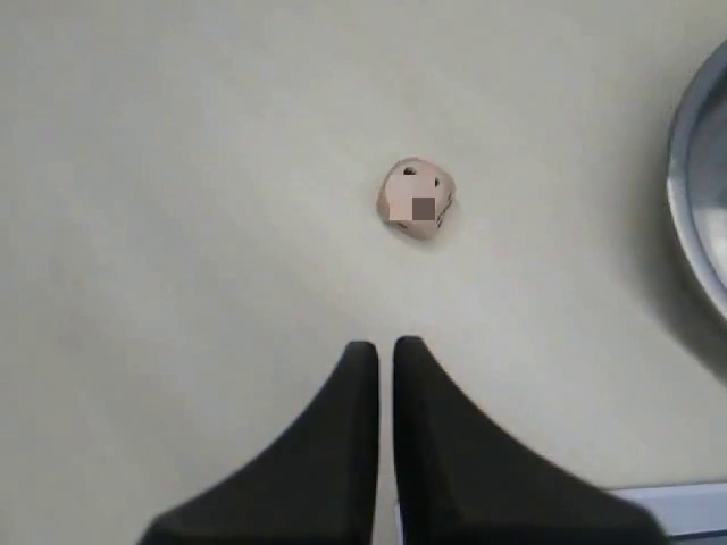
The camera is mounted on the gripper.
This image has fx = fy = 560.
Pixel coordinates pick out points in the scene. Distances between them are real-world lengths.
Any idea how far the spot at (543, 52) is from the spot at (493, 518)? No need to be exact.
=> Around 28 cm, point to point.
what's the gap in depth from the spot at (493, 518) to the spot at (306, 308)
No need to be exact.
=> The gap is 22 cm.
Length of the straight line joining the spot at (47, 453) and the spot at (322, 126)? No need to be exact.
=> Around 21 cm.
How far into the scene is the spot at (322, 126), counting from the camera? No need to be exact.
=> The camera is 30 cm from the spot at (322, 126).
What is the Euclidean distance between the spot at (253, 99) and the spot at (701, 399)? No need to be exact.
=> Straight line: 26 cm.
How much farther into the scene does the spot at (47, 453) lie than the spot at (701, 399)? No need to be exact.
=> Estimated 4 cm.
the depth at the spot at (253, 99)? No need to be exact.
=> 31 cm or so.
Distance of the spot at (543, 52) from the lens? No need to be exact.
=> I'd estimate 29 cm.
